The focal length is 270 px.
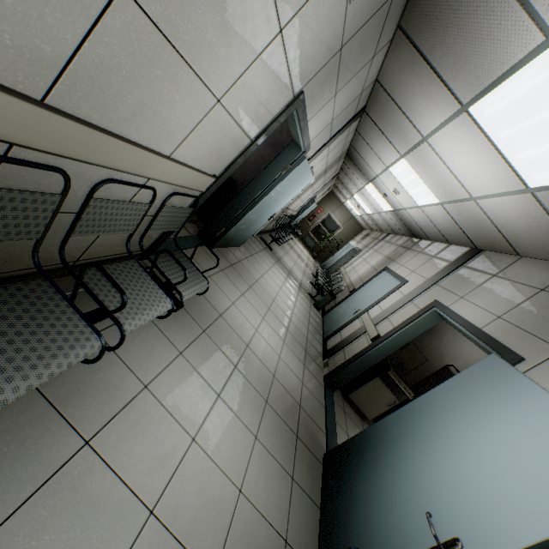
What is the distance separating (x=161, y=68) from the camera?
115cm

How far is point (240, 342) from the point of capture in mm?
3307

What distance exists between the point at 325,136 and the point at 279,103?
227cm

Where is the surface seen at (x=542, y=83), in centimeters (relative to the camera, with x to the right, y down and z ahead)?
(178, -127, 183)

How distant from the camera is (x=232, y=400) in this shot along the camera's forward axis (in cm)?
252

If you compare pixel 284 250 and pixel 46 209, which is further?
pixel 284 250

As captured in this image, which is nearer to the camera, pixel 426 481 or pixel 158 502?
pixel 158 502

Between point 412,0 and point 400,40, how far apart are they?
0.45m

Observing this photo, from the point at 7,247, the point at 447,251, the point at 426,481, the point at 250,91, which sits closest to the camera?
the point at 7,247

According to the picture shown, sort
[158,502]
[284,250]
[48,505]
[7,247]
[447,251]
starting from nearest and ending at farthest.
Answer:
1. [48,505]
2. [7,247]
3. [158,502]
4. [447,251]
5. [284,250]

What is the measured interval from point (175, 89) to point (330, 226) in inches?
629

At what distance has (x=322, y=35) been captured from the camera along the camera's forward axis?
1812mm

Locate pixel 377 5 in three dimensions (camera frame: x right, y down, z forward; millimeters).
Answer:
(756, -1967, 2008)

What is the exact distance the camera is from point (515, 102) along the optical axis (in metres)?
2.09

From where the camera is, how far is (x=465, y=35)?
2047mm

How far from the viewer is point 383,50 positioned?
9.36 ft

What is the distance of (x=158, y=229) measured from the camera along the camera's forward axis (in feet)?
7.25

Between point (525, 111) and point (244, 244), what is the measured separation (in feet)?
16.6

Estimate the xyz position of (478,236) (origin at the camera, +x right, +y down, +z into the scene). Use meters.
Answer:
(3.14, -0.59, 4.23)

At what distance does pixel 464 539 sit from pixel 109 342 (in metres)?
2.46

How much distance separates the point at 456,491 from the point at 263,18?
9.64 feet

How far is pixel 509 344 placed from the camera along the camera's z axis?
2.64 m
